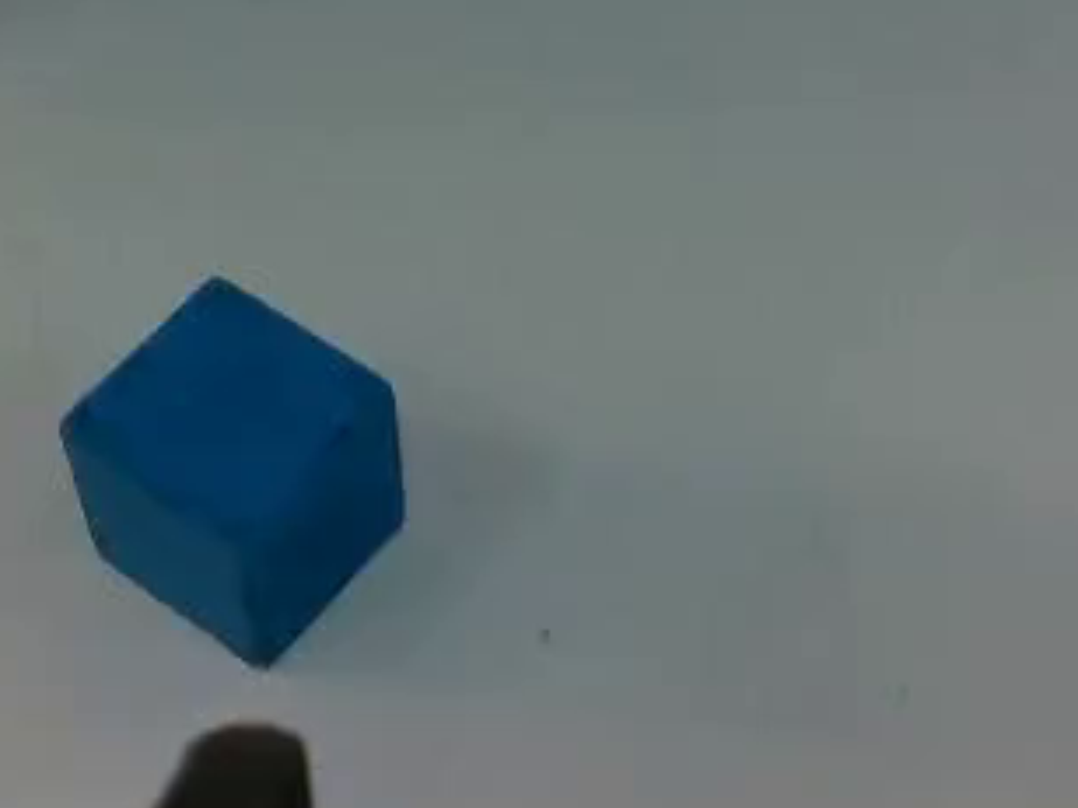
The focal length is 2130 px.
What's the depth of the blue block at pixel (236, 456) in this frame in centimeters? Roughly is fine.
43

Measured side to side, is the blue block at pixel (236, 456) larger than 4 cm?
yes

